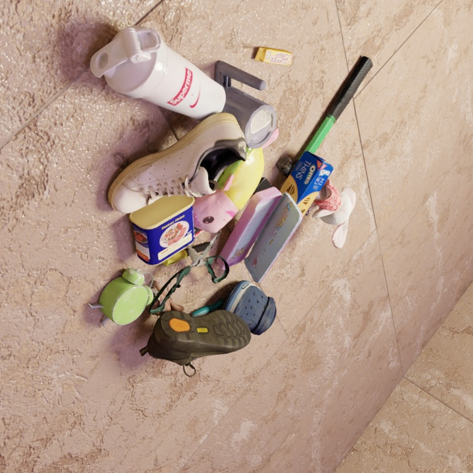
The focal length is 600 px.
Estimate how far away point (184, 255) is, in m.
1.159
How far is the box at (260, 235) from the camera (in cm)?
121.5
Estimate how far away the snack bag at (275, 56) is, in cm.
109.1
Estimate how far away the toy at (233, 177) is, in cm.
111.1
